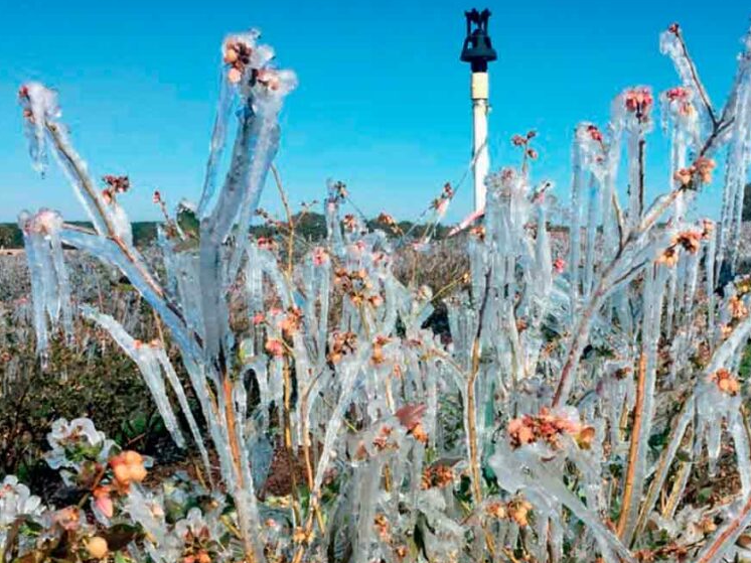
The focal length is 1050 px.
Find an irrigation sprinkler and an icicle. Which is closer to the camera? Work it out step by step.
Irrigation sprinkler: pixel (479, 95), depth ≈ 250.4 cm
Icicle: pixel (46, 275), depth ≈ 64.0 cm
Comparison: 64.0 < 250.4
Closer: icicle
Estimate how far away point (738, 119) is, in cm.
68.7
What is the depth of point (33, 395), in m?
1.046
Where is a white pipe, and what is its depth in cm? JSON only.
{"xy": [479, 137], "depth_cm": 223.7}
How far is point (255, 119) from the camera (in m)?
0.613
